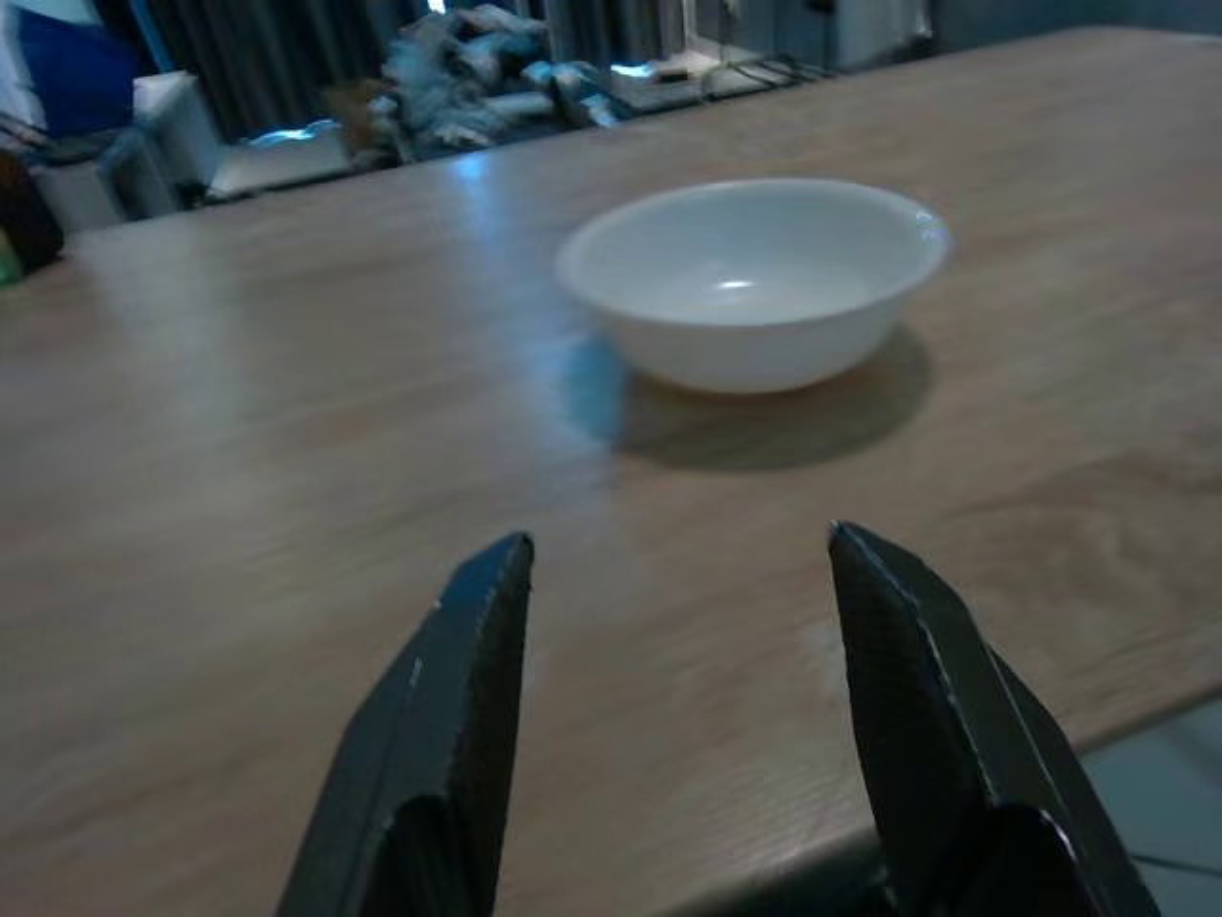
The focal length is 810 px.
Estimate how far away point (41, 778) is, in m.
0.194
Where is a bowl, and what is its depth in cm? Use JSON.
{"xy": [755, 277], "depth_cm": 35.5}
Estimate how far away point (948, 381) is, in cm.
28.6
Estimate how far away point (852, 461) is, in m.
0.254
